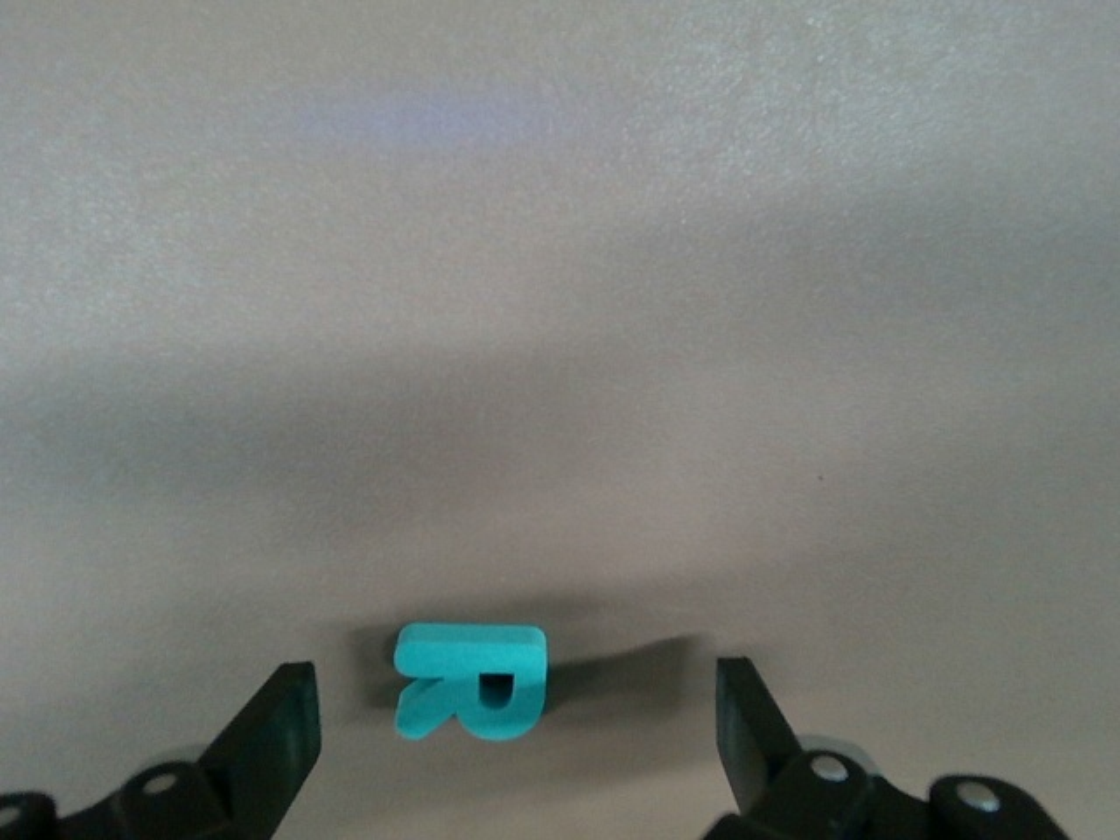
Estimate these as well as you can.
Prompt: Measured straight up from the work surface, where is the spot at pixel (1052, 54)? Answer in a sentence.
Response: It's 0.000 m up.

